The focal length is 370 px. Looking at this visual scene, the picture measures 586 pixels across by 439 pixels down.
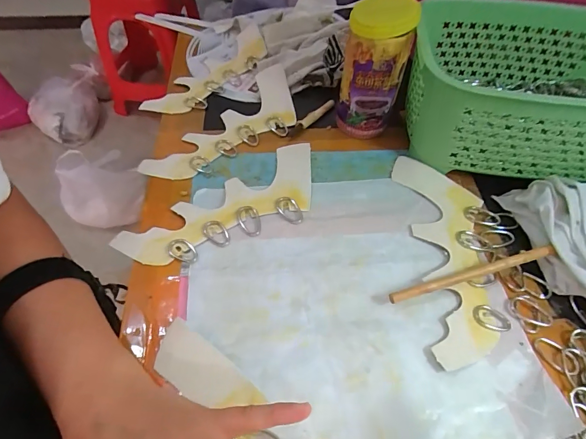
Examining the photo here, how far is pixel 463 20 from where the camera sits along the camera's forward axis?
426mm

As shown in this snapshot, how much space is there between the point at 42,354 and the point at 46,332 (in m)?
0.014

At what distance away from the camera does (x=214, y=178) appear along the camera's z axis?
39.5 centimetres

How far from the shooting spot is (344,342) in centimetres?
28.8

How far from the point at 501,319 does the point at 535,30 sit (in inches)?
13.70

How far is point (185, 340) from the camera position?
27.7cm

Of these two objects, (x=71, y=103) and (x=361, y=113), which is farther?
(x=71, y=103)

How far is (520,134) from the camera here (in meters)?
0.337

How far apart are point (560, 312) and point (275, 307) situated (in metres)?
0.244

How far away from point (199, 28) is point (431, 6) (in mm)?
352

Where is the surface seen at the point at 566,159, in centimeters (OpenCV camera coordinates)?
(26.5, -5.8, 35.5)

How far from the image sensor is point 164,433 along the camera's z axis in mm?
198

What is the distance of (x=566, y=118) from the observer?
0.316 metres

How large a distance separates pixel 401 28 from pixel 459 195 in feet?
0.571

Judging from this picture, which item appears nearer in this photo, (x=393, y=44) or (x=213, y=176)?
(x=393, y=44)

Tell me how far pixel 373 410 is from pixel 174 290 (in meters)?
0.183

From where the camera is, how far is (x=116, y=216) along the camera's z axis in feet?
3.900

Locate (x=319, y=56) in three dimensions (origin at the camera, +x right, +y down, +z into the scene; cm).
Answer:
(3.6, -21.8, 49.0)

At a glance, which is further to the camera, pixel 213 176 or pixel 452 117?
pixel 213 176

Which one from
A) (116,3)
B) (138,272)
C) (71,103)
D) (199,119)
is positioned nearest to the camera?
(138,272)

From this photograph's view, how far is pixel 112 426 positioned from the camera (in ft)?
0.658

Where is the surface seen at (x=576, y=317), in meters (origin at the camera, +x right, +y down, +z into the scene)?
(0.241, 0.083, 0.313)

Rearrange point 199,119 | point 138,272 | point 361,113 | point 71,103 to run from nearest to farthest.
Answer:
point 138,272 → point 361,113 → point 199,119 → point 71,103
